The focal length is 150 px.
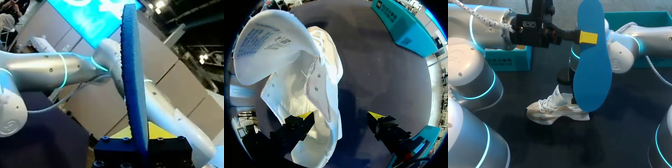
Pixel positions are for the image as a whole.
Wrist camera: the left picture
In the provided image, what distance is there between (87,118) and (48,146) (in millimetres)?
1671

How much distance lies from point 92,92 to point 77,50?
2.208 ft

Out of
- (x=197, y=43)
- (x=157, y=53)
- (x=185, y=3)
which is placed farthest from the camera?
(x=197, y=43)

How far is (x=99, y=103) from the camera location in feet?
7.342

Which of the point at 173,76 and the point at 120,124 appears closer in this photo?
the point at 173,76

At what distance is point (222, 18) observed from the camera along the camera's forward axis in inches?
142.87

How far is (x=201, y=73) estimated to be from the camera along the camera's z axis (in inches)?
261.10

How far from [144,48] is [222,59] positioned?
5.629 metres

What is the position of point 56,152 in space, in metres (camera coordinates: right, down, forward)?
(-0.292, 0.343, 0.649)

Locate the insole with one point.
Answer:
[134,83]

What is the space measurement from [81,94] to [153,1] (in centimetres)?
639.1

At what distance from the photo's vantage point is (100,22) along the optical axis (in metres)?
1.366

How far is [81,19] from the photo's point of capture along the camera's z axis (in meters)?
1.356

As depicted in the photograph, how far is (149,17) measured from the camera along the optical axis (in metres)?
6.687

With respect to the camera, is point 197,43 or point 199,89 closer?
point 199,89

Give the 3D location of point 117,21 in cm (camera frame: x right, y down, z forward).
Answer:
(4.2, -61.0, 136.3)

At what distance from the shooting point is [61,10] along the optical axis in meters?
1.323

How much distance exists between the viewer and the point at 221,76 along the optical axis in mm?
5706
